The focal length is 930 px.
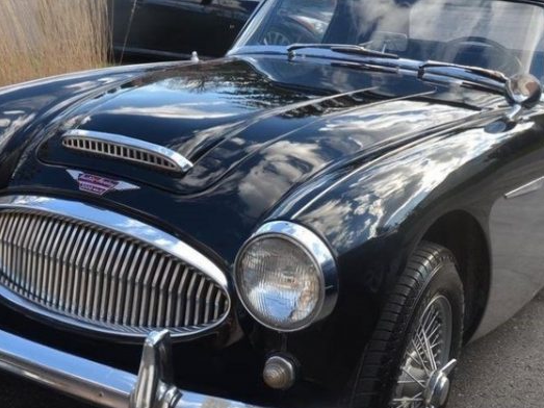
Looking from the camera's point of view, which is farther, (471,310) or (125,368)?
(471,310)

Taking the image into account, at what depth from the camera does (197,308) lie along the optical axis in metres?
2.64

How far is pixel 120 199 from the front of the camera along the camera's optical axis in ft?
9.11

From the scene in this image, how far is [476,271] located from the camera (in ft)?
11.2

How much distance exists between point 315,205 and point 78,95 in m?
1.31

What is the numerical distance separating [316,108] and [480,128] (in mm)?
593

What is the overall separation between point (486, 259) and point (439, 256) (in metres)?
0.55

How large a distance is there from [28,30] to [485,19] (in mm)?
3630

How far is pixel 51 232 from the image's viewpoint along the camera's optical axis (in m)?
2.87

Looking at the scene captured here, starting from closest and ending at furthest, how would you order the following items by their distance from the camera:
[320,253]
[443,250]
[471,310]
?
[320,253]
[443,250]
[471,310]

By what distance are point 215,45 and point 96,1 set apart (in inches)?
86.2

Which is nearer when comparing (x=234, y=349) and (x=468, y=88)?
(x=234, y=349)

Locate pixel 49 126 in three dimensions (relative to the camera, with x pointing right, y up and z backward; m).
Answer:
(-0.77, 0.27, -3.20)

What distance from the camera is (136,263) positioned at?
2712 mm

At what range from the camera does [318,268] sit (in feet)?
8.07

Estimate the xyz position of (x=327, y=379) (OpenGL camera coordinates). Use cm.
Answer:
(15, -48, -256)

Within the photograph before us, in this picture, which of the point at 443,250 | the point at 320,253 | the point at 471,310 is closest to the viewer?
the point at 320,253

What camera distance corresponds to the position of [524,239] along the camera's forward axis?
12.0 ft

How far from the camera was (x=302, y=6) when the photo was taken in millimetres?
4359

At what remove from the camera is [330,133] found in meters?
3.05

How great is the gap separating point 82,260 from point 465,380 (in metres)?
1.84

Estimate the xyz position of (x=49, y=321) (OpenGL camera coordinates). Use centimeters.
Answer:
(-67, -35, -282)
